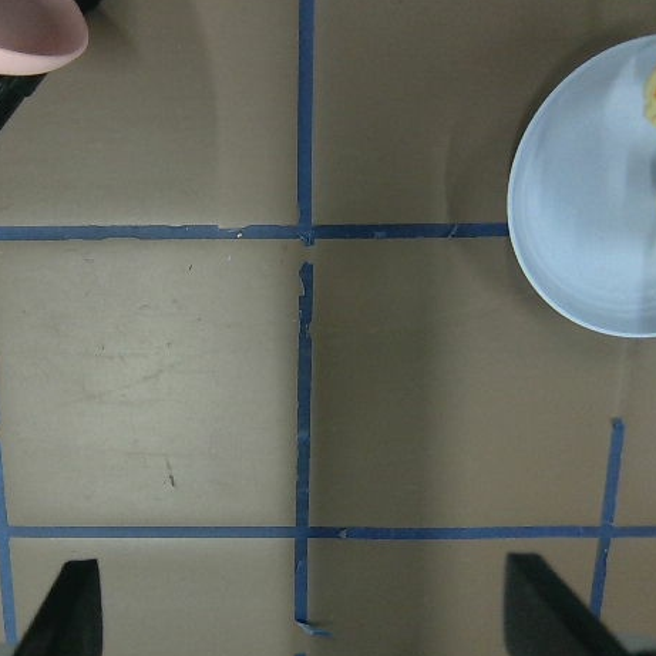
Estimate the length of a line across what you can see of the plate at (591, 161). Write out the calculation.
True size ~ 18.4 cm
Opposite edges: (591, 58), (607, 333)
Apparent size = sqrt((607 - 591)**2 + (333 - 58)**2) = 275 px
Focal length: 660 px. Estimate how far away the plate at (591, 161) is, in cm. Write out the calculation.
Depth = focal length * true size / apparent size = 660 * 18.4 / 275 = 44.2 cm
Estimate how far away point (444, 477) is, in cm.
51.5
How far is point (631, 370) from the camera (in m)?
0.494
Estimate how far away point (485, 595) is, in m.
0.538
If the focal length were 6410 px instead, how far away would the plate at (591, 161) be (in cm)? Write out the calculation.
Depth = focal length * true size / apparent size = 6410 * 18.4 / 275 = 428.9 cm
